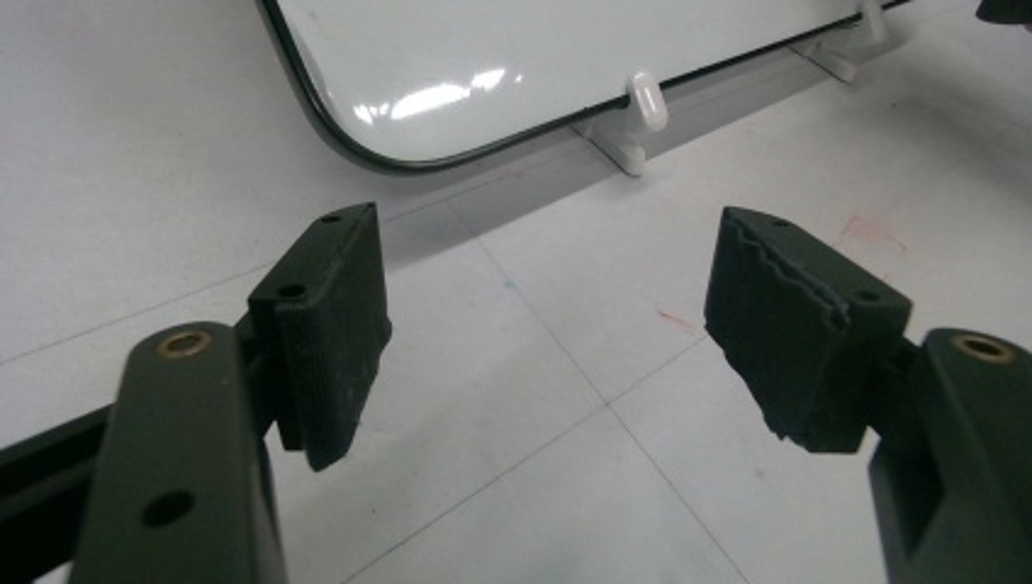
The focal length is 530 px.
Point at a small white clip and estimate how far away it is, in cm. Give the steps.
Location: (617, 127)
Opposite edges: (605, 152), (663, 103)
Size in the image = sqrt((663 - 605)^2 + (152 - 103)^2) = 76 px
Actual size ≈ 3.1 cm
Distance from the camera = focal length * actual size / size in the image = 530 * 3.1 / 76 = 21.6 cm
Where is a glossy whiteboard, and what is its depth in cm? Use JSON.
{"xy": [434, 79], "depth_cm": 15.6}
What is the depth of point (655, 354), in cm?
16.9
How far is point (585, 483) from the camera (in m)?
0.141
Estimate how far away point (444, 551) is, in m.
0.126
